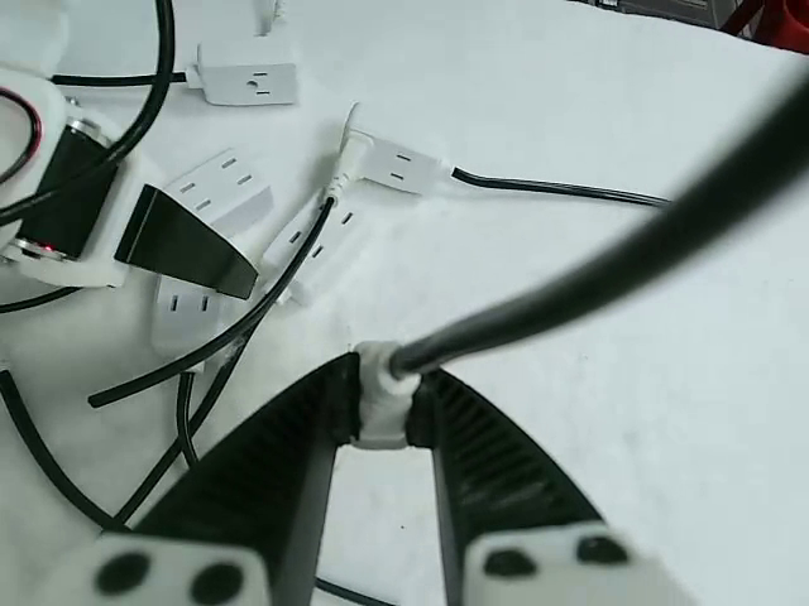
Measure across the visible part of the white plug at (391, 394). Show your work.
Physical span ~ 1.1 cm
Endpoints: (361, 395), (413, 394)
Span in the image = sqrt((413 - 361)**2 + (395 - 394)**2) = 52 px
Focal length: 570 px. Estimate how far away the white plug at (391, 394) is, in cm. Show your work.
Depth = focal length * physical span / span in the image = 570 * 1.1 / 52 = 12.1 cm
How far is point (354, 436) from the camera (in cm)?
12.4
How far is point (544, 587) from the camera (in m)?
0.071
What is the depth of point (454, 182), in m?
0.302
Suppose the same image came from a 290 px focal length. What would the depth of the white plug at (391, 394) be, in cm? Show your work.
Depth = focal length * physical span / span in the image = 290 * 1.1 / 52 = 6.1 cm
